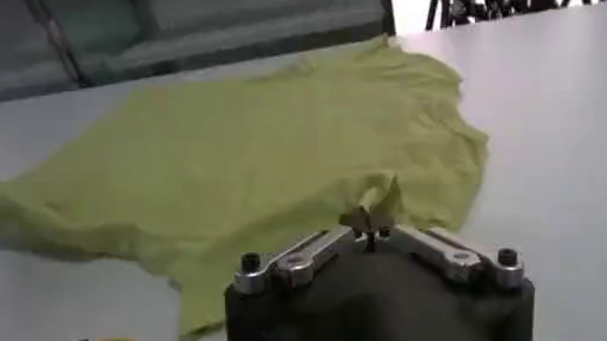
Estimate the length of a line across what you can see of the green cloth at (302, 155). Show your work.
True size ≈ 39.2 cm
Endpoints: (71, 252), (458, 91)
Apparent size = √((458 − 71)² + (252 − 91)²) = 419 px
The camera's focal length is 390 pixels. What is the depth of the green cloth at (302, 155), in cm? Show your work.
Distance = focal length × true size / apparent size = 390 × 39.2 / 419 = 36.5 cm
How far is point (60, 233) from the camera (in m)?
0.324
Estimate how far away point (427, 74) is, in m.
0.487
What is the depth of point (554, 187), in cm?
28.0
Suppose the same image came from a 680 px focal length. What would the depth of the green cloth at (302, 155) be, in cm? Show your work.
Distance = focal length × true size / apparent size = 680 × 39.2 / 419 = 63.6 cm
